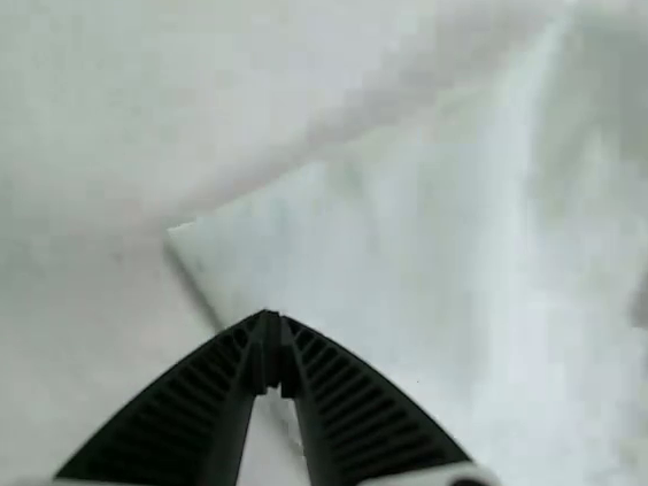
| the white shirt at (456, 277) z-depth (m) | 0.180 |
| camera depth of point (298, 450) (m) | 0.192 |
| measured depth of point (422, 328) (m) | 0.183 |
| point (136, 162)–the white shirt at (456, 277) distance (m) | 0.114 |
| Euclidean distance point (422, 328) to point (385, 214) (m) | 0.043 |
